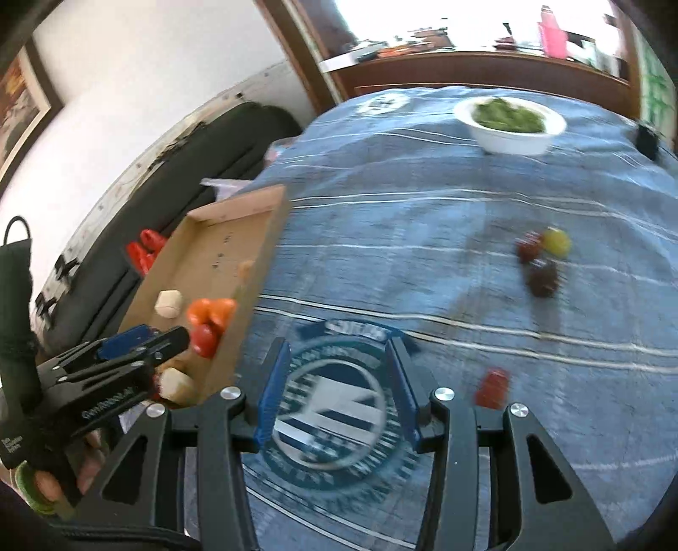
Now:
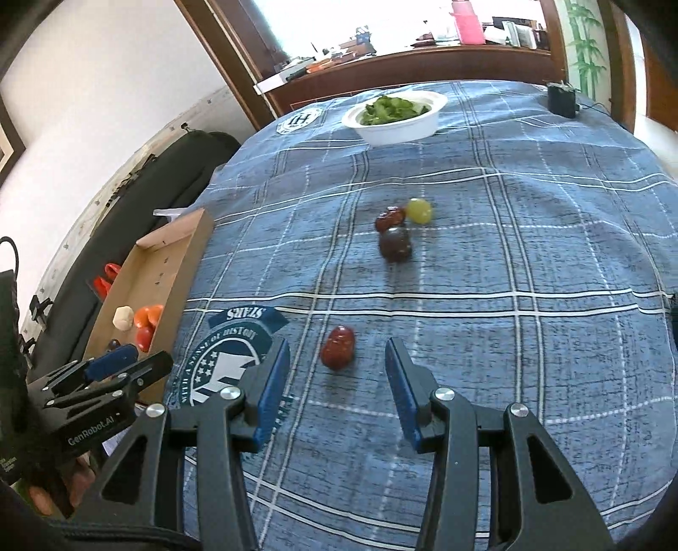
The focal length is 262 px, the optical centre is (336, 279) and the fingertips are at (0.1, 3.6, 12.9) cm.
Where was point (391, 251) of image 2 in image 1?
[538, 284]
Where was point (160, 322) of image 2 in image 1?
[230, 326]
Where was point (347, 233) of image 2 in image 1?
[482, 250]
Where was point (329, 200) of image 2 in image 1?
[448, 204]
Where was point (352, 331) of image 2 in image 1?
[506, 374]
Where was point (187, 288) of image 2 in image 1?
[262, 281]
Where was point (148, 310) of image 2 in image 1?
[210, 304]
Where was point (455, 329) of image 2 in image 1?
[590, 378]
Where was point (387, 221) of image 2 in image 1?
[531, 247]
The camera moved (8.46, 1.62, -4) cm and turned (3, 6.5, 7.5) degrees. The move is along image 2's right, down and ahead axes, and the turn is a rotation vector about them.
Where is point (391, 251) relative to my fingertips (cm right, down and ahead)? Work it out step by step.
Same point in image 1: (538, 284)
Lens distortion: too large to triangulate
Estimated depth ~ 19.7 cm
Right of the camera ~ 4.3 cm
Down from the camera ~ -2.2 cm
Offset = (right, down, depth) - fingertips = (4.3, -2.2, 19.7) - (0.1, 3.6, 12.9) = (4.2, -5.8, 6.8) cm
If I closed now, would that point be between the fingertips? no
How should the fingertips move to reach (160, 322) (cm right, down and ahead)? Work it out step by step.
Same point in image 1: (230, 326)
Lens distortion: too large to triangulate
Estimated depth ~ 23.3 cm
Right of the camera ~ -18.9 cm
Down from the camera ~ 4.6 cm
Offset = (right, down, depth) - fingertips = (-18.9, 4.6, 23.3) - (0.1, 3.6, 12.9) = (-19.0, 1.0, 10.4) cm
If I closed now, would that point be between the fingertips? no
